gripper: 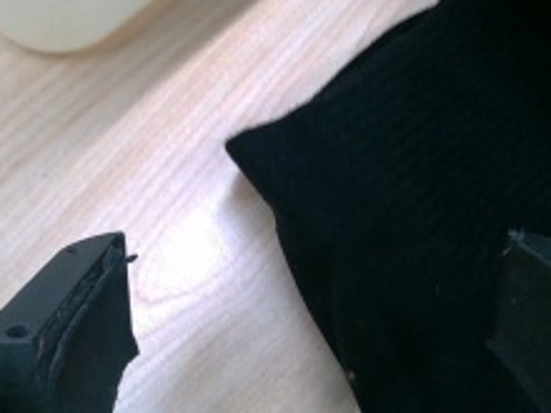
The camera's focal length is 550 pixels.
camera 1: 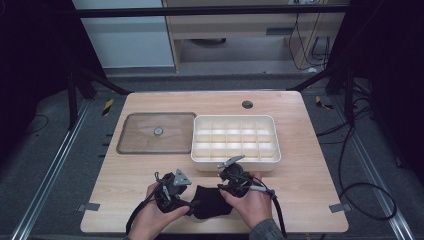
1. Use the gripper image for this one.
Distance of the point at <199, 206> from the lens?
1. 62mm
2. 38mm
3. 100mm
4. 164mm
4
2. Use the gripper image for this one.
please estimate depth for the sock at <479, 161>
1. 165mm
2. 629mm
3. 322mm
1
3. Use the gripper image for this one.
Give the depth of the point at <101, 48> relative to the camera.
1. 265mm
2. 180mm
2
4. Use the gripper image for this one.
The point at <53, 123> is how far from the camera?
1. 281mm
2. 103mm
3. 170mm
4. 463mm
3
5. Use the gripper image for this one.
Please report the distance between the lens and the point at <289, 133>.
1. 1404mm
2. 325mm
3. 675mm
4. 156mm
4
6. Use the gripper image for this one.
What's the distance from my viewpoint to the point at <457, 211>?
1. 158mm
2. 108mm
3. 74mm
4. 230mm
1
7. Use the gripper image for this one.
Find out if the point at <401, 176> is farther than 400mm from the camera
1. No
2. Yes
1
